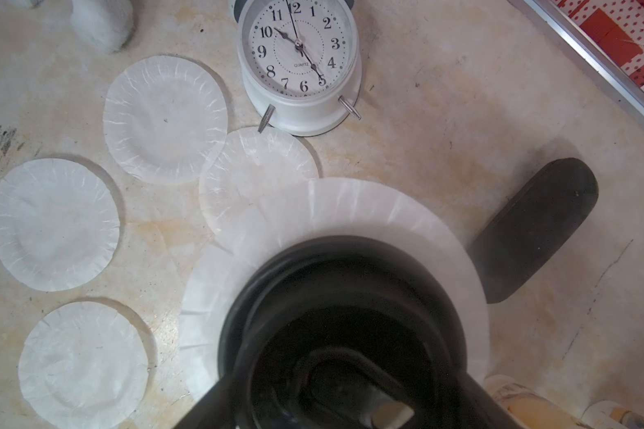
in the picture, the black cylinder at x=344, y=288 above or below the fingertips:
above
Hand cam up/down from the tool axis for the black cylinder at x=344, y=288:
up
